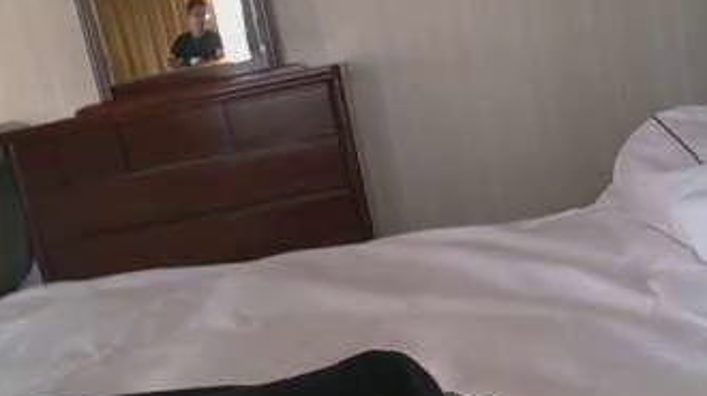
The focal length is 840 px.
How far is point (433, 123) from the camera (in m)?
3.264
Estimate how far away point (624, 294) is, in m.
0.883
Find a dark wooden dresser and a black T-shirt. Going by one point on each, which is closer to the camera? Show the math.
Dark wooden dresser: at (185, 172), depth ≈ 281.3 cm
Black T-shirt: at (189, 50), depth ≈ 315.1 cm
Comparison: 281.3 < 315.1
Answer: dark wooden dresser
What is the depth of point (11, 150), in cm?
279.0
